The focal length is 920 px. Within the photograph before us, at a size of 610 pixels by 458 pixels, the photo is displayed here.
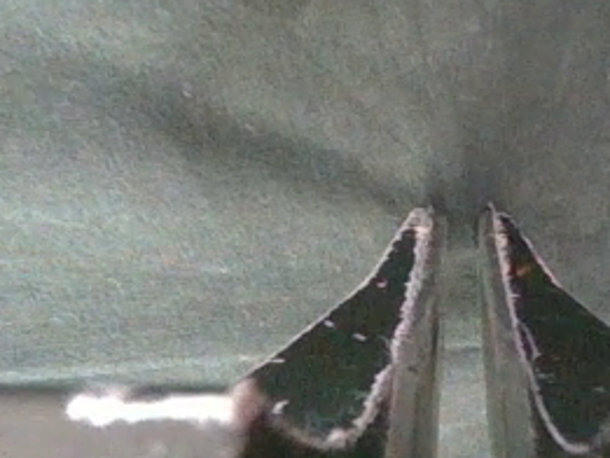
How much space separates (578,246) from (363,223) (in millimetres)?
36

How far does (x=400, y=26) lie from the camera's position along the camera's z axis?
5.29 inches

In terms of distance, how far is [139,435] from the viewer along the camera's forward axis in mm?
42

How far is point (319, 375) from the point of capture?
0.087m

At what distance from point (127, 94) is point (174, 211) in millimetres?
21

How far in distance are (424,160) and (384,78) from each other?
1.5cm

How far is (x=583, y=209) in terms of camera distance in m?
0.144

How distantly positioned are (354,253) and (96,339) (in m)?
0.048

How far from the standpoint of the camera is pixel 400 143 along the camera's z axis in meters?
0.144

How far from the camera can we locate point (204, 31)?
0.138 meters

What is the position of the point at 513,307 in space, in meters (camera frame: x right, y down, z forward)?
(0.024, 0.009, 0.106)

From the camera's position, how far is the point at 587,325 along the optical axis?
0.095 m

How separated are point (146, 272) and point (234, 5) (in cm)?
4.9

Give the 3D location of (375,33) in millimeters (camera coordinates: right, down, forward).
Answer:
(10, -29, 136)

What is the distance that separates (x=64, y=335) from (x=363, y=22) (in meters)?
0.078

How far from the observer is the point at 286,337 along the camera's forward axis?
0.098 m

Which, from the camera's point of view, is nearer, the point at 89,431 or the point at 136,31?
the point at 89,431

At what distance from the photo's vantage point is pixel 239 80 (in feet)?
0.466

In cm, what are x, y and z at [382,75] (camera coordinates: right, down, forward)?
(1.2, -2.3, 13.9)
